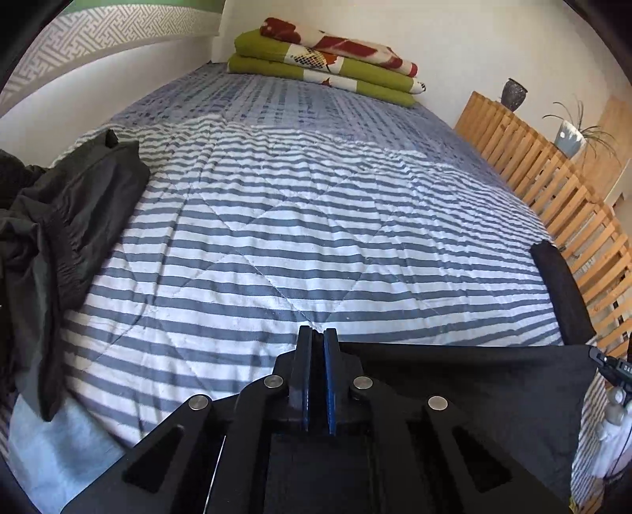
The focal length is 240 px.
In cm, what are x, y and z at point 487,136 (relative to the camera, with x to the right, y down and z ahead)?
(78.2, -61.4, 78.8)

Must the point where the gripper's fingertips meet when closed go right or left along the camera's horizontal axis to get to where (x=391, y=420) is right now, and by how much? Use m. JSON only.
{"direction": "right", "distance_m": 0.021}

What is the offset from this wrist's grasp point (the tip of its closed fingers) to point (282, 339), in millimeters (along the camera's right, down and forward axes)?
(-28, 21, 58)

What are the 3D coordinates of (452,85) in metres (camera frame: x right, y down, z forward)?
(0.913, -1.245, 1.092)

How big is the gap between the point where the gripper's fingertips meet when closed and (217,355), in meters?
0.091

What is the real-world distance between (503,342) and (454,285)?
105mm

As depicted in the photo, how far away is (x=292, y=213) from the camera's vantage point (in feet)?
0.893

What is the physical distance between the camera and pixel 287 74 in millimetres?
788

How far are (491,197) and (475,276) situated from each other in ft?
1.174

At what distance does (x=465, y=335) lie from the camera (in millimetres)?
227

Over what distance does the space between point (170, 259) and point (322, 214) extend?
0.178 m

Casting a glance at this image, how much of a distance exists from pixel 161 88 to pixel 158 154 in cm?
65.2

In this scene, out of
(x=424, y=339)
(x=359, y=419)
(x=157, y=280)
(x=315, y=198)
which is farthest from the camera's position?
(x=315, y=198)

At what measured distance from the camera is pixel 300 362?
0.089 metres

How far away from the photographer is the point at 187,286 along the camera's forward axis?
19.3 centimetres

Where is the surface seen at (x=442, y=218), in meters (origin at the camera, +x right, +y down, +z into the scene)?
(0.196, -0.080, 0.341)

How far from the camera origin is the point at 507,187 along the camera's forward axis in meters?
0.667

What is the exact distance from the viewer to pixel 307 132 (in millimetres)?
413

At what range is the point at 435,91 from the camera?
115.8 centimetres

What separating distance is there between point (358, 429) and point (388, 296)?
0.605 ft

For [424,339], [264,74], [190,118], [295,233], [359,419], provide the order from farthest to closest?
[264,74] > [190,118] > [295,233] > [424,339] > [359,419]

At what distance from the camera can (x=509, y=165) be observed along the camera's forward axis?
69.7 cm

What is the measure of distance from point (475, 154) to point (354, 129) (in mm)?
652

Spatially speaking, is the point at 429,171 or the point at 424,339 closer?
the point at 424,339

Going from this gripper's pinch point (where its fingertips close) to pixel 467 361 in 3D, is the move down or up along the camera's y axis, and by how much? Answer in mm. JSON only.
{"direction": "down", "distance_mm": 28}

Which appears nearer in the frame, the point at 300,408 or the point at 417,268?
the point at 300,408

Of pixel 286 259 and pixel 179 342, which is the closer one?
pixel 179 342
